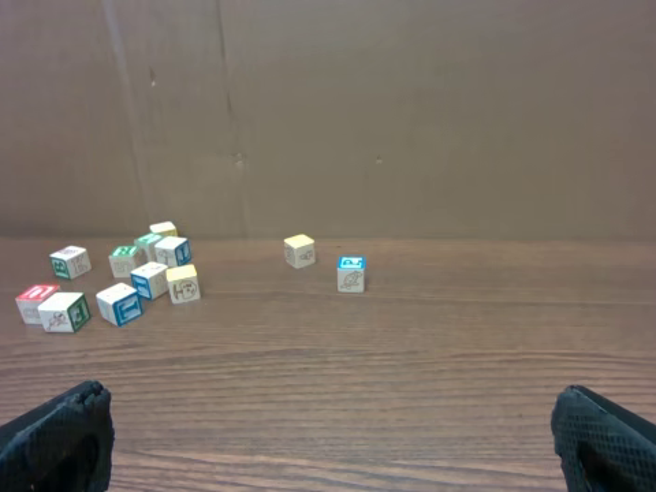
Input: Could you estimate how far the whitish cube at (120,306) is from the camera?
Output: 44.8 cm
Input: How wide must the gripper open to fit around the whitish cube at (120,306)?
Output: 4.0 cm
